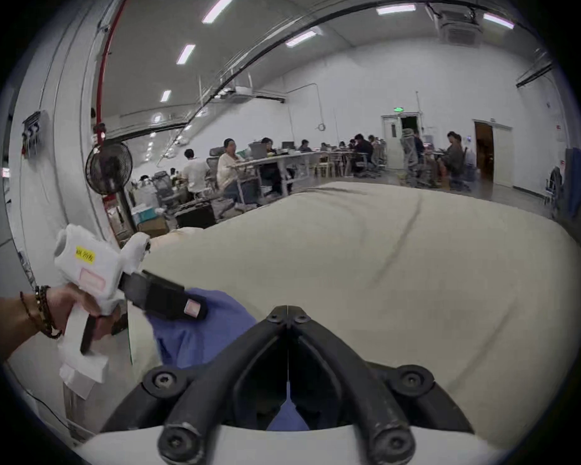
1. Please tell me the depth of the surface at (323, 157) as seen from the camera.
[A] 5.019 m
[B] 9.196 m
[A]
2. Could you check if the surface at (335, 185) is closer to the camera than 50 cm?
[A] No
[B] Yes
[A]
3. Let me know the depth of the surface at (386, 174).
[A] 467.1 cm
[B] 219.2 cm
[A]
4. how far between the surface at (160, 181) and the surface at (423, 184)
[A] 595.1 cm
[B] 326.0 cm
[A]
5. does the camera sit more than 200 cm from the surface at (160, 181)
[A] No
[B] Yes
[B]
